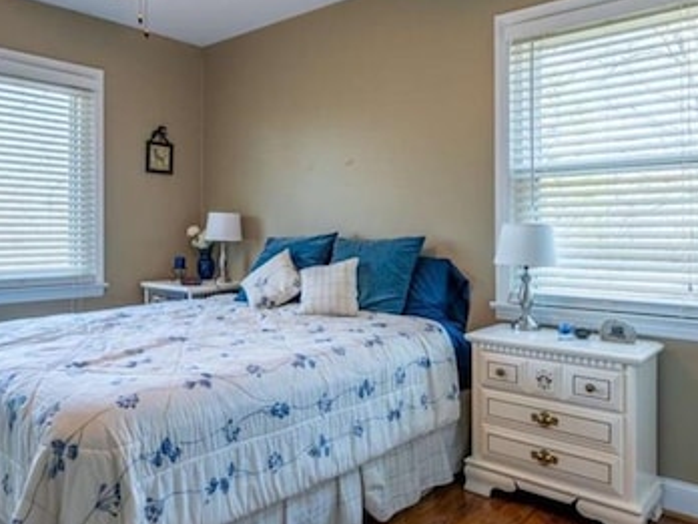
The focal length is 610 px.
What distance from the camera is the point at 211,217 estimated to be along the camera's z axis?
4.14 metres

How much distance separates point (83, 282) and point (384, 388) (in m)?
2.33

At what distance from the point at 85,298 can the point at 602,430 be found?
2.98 metres

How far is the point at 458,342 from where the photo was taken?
303 cm

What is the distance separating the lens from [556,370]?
105 inches

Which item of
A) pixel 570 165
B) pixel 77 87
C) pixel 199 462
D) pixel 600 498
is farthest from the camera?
pixel 77 87

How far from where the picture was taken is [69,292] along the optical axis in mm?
3732

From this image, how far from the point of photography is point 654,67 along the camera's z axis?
2.87 m

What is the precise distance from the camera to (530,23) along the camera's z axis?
10.3ft

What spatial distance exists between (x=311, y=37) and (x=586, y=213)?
2.00m

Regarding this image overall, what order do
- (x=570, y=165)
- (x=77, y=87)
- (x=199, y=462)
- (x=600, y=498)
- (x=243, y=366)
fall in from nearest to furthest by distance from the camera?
(x=199, y=462), (x=243, y=366), (x=600, y=498), (x=570, y=165), (x=77, y=87)

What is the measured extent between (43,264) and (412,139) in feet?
7.73

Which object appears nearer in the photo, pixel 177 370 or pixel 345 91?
pixel 177 370

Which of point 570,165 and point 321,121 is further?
point 321,121

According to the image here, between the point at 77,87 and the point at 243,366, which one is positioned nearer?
the point at 243,366

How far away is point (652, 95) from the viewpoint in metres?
2.88

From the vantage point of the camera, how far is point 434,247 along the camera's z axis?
3.46m

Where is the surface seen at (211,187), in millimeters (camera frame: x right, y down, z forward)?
(-1056, -566, 4560)

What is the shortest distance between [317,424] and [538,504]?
4.05 ft

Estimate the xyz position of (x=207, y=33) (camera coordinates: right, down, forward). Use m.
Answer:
(-1.02, -1.63, 4.24)

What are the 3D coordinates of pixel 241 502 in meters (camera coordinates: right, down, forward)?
(-0.32, 0.71, 1.81)

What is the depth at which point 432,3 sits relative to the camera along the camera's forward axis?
343cm

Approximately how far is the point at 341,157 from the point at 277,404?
2168 mm
